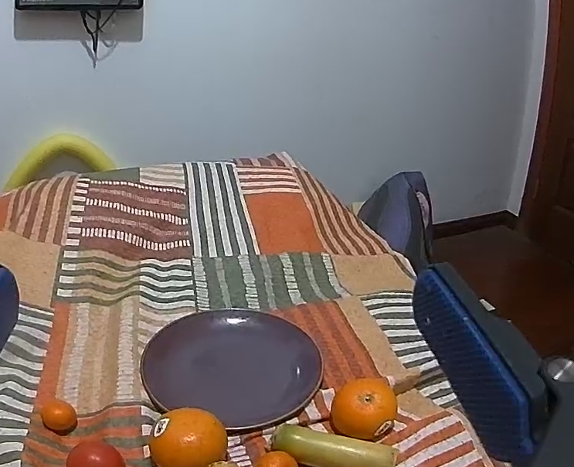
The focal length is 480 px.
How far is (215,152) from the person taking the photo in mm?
1635

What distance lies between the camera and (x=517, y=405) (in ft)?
0.261

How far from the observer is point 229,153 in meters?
1.658

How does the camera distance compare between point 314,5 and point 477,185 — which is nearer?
point 314,5

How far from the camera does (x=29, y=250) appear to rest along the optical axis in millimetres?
617

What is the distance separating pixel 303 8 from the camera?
1530 millimetres

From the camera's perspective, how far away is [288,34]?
61.04 inches

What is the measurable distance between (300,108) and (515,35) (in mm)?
1216

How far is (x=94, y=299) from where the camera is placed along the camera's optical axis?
23.85 inches

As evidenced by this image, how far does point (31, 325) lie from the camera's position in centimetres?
52.2

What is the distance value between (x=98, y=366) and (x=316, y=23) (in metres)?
1.437

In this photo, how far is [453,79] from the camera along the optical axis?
1921 millimetres

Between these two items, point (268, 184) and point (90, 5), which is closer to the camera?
point (268, 184)

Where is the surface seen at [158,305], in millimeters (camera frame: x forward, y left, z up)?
(617, 167, -99)

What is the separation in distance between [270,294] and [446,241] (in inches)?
69.77

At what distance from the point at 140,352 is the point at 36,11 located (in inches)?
47.82

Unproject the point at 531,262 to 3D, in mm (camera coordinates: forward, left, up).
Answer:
(2102, -1191, -194)

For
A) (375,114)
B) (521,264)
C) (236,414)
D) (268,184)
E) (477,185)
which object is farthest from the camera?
(477,185)

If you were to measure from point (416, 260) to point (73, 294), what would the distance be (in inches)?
54.45

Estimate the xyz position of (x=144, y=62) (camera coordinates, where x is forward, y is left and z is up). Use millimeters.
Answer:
(1402, 456, 543)

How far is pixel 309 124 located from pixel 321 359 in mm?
1327

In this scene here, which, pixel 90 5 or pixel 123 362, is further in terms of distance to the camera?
pixel 90 5

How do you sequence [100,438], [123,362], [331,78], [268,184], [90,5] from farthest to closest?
[331,78] → [90,5] → [268,184] → [123,362] → [100,438]
